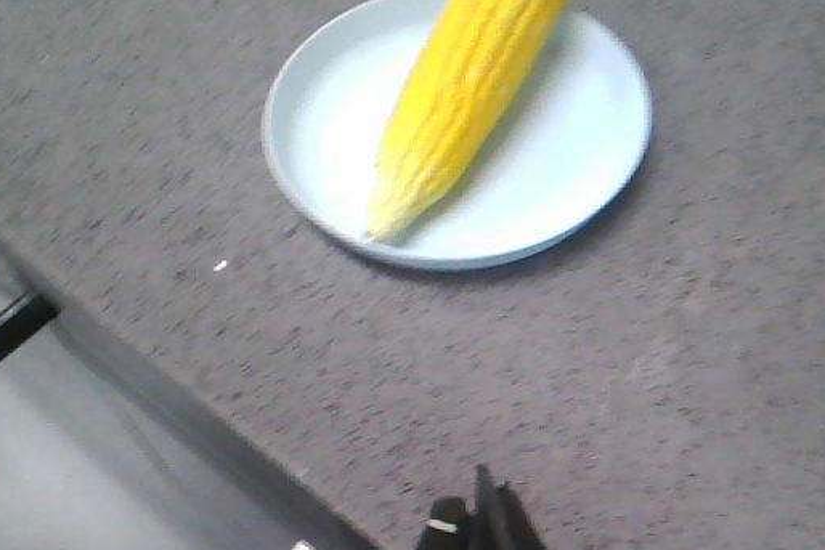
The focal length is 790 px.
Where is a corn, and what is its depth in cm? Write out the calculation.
Pixel: (487, 40)
Edge pixels: (411, 72), (498, 119)
Span in the image = sqrt((498 - 411)^2 + (119 - 72)^2) = 99 px
True span: about 4.6 cm
Distance = focal length * true span / span in the image = 790 * 4.6 / 99 = 36.7 cm
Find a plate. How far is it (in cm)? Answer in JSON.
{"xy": [564, 149], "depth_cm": 39.8}
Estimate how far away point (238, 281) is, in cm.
35.7
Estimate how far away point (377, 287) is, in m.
0.355
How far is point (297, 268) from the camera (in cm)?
36.1
